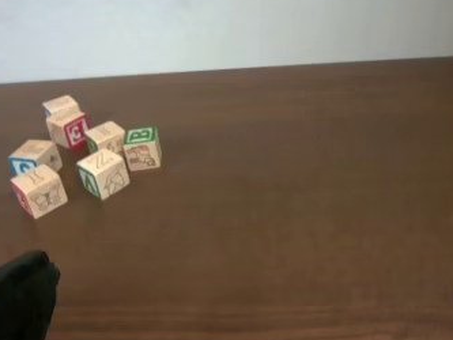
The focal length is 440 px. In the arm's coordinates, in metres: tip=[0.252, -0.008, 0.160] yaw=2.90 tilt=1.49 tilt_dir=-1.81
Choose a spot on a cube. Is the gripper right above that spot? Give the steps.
Cube: at (40, 191)
Where the gripper would land: below the picture
Gap right in the picture ≈ -0.199 m
Gap up in the picture ≈ 0.223 m
Picture right, in the arm's axes = (cos(yaw), sin(yaw)) = (cos(2.90), sin(2.90)) = (-0.971, 0.239)
Picture up, in the arm's axes = (-sin(yaw), cos(yaw)) = (-0.239, -0.971)
Move = gap right × picture right + gap up × picture up = -0.199 × (-0.971, 0.239) + 0.223 × (-0.239, -0.971) = (0.140, -0.264) m
Goal = tip + move = (0.252, -0.008) + (0.140, -0.264) = (0.392, -0.272) m
Length of the move = √(0.140² + (-0.264)²) = 0.299 m
Lined up (within 0.02 m)? 0.299 ≥ 0.02, so no
